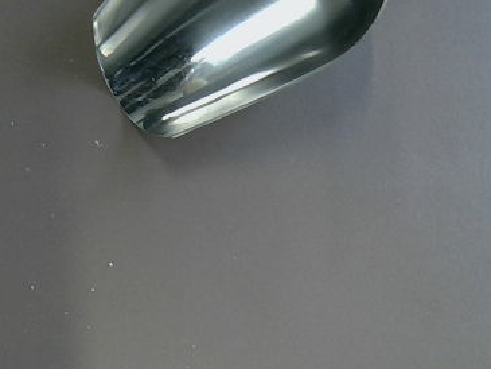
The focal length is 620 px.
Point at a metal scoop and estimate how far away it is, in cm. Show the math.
Position in the image: (198, 37)
Edge pixels: (96, 47), (350, 47)
Size in the image = 350 − 96 = 254 px
Real size ≈ 12.2 cm
Distance = focal length × real size ÷ size in the image = 620 × 12.2 ÷ 254 = 29.8 cm
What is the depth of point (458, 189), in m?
0.331
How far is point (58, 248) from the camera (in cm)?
32.7
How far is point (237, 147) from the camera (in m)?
0.325
